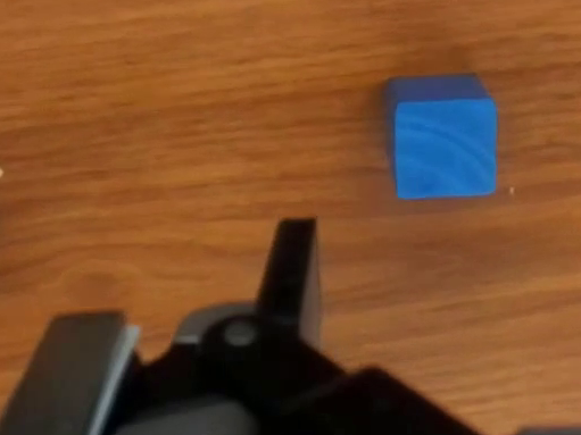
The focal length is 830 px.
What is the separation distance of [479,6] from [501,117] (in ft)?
0.12

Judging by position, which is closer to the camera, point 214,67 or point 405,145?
point 405,145

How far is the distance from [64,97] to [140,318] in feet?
0.27

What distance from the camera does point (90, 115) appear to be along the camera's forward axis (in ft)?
0.90

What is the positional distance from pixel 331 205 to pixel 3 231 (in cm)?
10.7

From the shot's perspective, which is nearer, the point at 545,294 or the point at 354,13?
the point at 354,13

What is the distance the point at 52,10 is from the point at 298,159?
0.284ft

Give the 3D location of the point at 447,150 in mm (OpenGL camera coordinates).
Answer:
(43, 18, -225)

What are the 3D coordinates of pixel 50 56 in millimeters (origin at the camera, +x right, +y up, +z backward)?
(-72, 50, -265)

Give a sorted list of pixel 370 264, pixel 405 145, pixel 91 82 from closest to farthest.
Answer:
1. pixel 405 145
2. pixel 91 82
3. pixel 370 264

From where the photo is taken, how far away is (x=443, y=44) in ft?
0.84

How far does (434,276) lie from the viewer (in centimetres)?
29.1

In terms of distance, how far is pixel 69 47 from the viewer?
264 millimetres

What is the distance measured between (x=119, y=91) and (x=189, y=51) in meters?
0.03

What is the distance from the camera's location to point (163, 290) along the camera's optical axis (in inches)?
11.70

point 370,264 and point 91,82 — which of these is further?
point 370,264

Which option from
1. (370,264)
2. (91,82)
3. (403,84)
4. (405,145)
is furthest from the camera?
(370,264)

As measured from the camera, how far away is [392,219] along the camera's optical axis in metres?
0.28

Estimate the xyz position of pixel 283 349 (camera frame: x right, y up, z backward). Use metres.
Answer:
(-0.001, -0.017, -0.112)

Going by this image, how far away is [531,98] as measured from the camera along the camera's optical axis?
10.32 inches

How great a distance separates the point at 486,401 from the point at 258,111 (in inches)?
5.46

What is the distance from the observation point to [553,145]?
0.27 meters

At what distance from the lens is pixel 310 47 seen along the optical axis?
259mm
